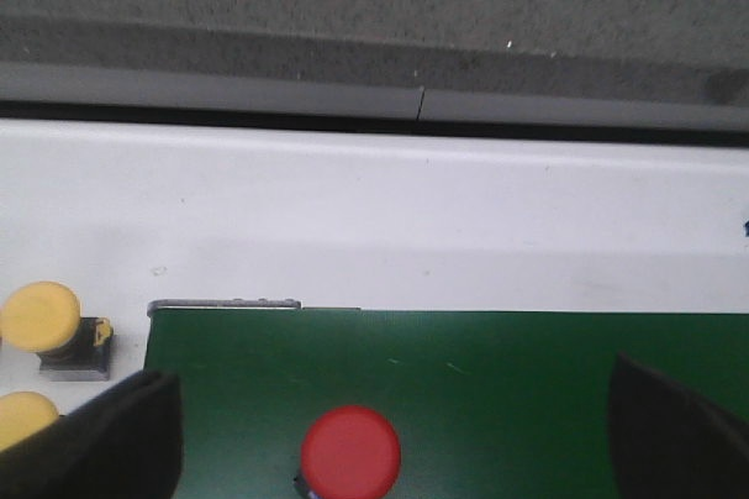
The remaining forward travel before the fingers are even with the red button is 9 cm.
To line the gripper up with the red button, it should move 1 cm left and 7 cm down.
